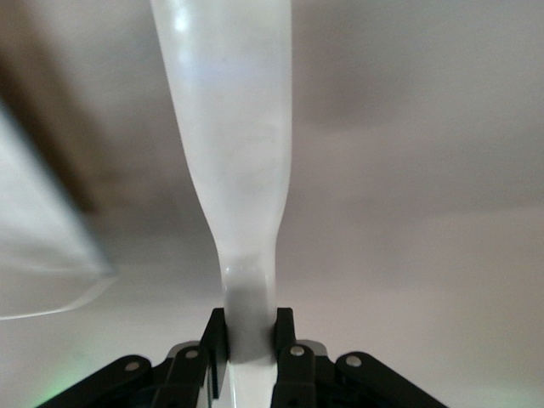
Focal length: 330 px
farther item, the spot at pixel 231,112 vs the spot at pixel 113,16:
the spot at pixel 113,16
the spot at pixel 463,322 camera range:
28.7 cm
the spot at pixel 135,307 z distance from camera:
35.1 cm
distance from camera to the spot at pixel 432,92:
19.1 cm
